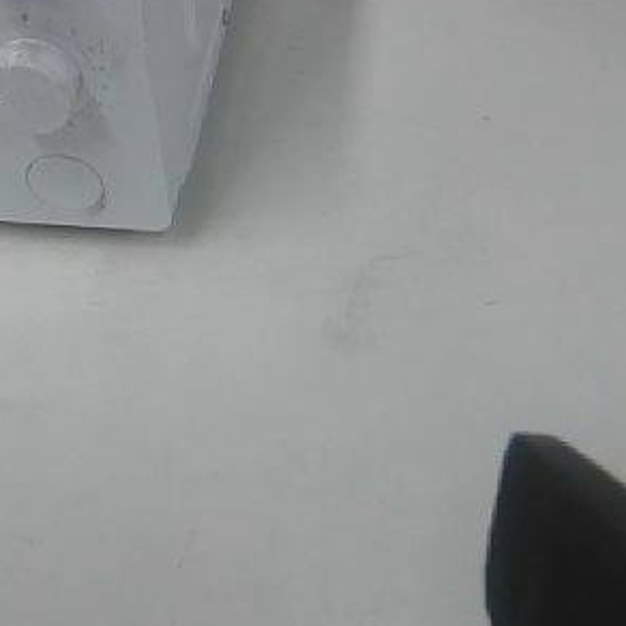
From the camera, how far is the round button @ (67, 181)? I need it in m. 0.485
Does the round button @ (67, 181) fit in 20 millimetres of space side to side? no
